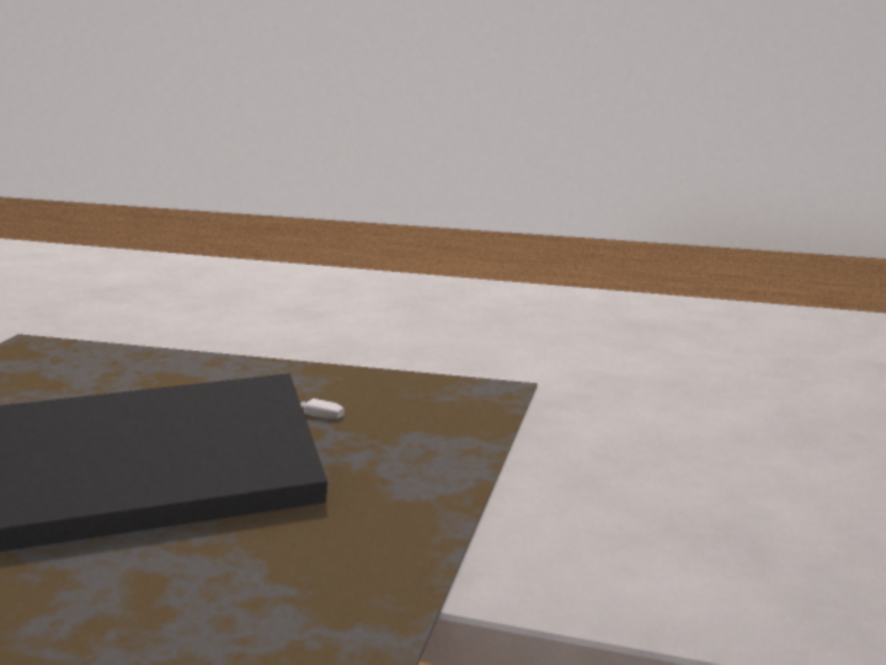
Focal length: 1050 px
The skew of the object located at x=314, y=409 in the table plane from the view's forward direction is 65°.
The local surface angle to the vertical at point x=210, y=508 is 18°.
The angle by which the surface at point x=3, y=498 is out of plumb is 72°.
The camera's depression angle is 18°.
